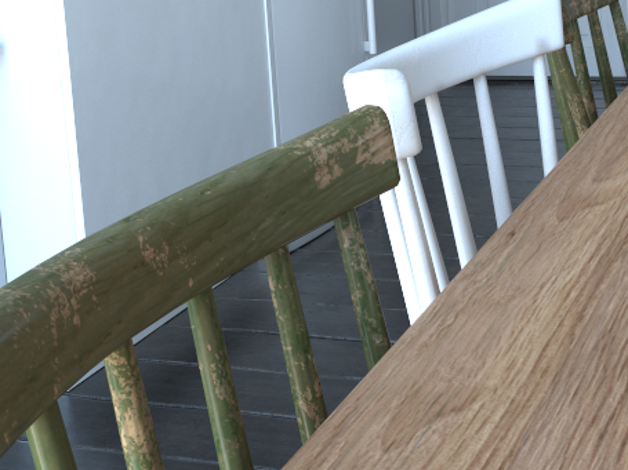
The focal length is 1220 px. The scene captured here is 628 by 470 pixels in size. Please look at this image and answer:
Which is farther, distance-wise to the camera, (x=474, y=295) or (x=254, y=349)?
(x=254, y=349)

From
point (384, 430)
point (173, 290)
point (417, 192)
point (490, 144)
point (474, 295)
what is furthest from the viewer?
point (490, 144)

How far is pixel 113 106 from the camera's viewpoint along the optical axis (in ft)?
7.90

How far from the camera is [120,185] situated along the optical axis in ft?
8.06

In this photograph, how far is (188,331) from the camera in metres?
2.72

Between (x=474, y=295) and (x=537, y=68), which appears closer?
(x=474, y=295)

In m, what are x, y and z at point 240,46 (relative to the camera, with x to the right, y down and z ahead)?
(-0.17, -0.44, 2.85)

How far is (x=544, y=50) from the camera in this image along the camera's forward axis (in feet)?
3.80

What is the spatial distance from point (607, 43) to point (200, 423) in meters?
3.16

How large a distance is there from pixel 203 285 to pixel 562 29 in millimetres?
641

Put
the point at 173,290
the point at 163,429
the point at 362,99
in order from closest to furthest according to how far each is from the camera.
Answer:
the point at 173,290 → the point at 362,99 → the point at 163,429

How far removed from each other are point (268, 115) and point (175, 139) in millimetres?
427

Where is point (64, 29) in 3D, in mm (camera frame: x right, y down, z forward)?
(-455, -375, 2252)

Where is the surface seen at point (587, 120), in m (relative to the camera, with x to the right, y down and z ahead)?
(0.29, -0.12, 1.28)

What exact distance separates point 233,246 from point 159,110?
193 cm

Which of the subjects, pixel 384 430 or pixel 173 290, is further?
pixel 173 290

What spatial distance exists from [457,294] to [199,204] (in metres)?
0.18

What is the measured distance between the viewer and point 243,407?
7.67 ft

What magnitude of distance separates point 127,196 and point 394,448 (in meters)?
1.96

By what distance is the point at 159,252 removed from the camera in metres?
0.61

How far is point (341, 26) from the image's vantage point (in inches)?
130

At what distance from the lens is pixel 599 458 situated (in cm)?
54

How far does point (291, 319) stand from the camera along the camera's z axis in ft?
2.31
